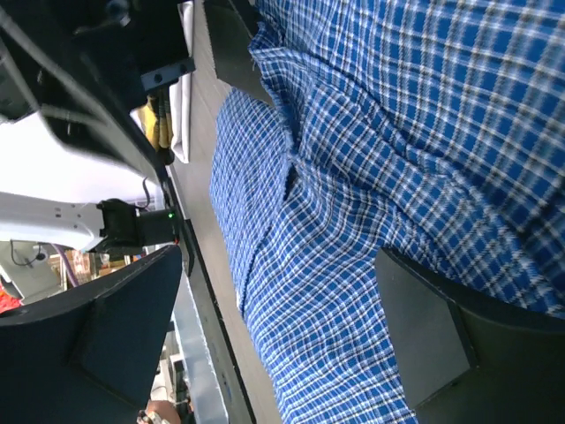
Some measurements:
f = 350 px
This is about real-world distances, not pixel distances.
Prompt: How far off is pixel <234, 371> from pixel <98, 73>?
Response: ~39.5 cm

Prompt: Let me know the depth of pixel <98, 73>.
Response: ~16.1 cm

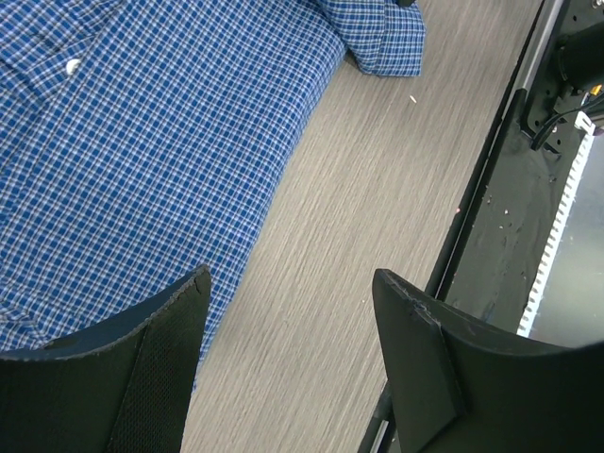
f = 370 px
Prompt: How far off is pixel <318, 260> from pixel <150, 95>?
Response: ~17.5 cm

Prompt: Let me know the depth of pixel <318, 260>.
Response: ~31.1 cm

